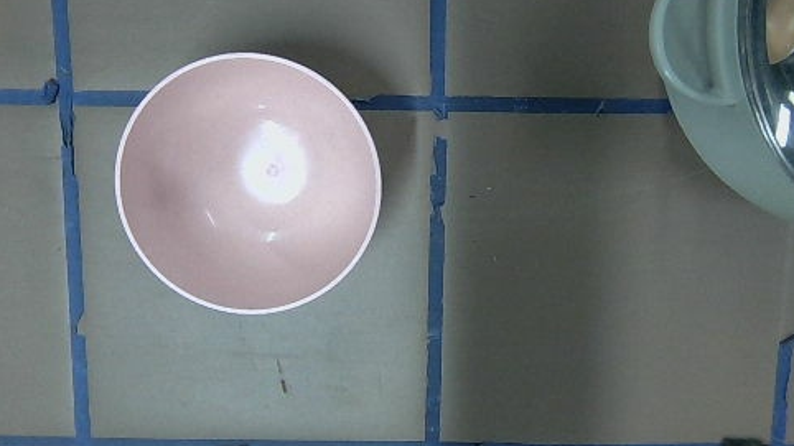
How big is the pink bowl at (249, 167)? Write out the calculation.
Actual size ≈ 14.8 cm
Opposite edges: (154, 89), (341, 277)
Size in the image = √((341 - 154)² + (277 - 89)²) = 265 px
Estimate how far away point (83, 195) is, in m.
0.496
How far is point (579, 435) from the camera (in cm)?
52.5
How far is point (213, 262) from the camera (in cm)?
46.8
